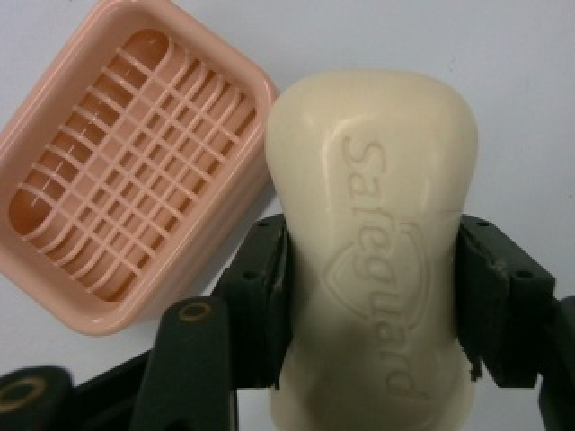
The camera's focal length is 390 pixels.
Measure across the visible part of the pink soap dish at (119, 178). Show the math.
Actual span: about 11.9 cm
Edge pixels: (31, 295), (220, 40)
Span in pixels = sqrt((220 - 31)^2 + (295 - 40)^2) = 317 px
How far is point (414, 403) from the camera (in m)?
0.083
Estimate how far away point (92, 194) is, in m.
0.164
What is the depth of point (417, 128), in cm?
7.9
